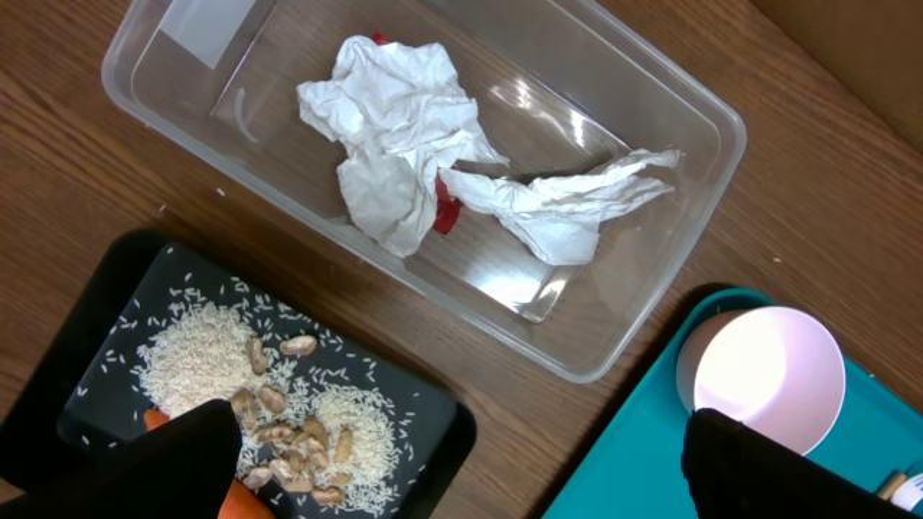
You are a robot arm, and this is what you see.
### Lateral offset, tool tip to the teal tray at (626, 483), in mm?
134 right

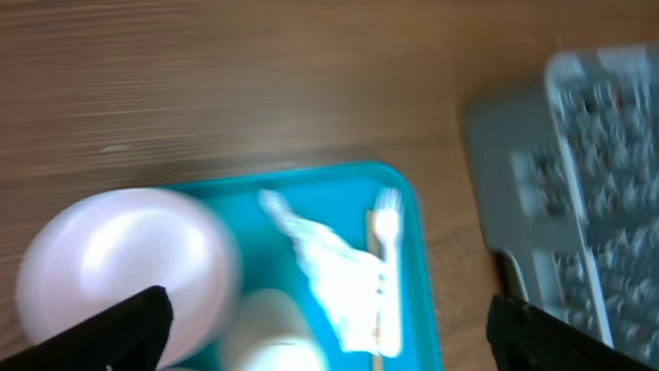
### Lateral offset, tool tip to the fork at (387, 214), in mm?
55 right

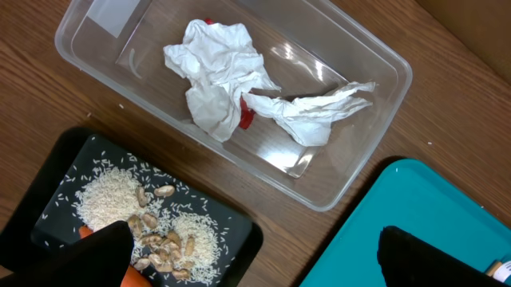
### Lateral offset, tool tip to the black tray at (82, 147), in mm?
222 left

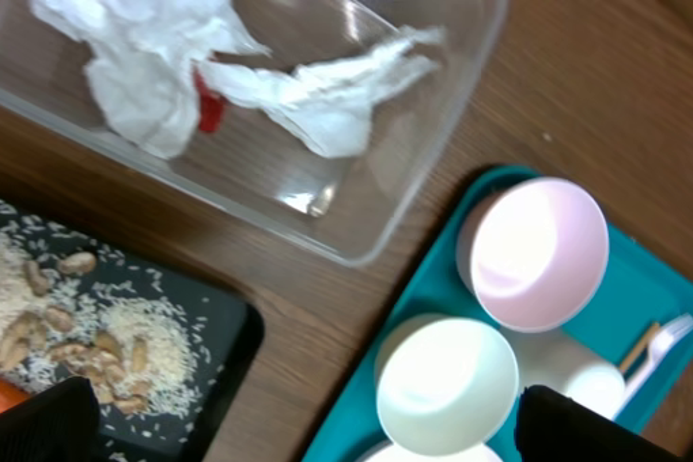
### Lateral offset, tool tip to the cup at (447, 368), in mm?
119 right

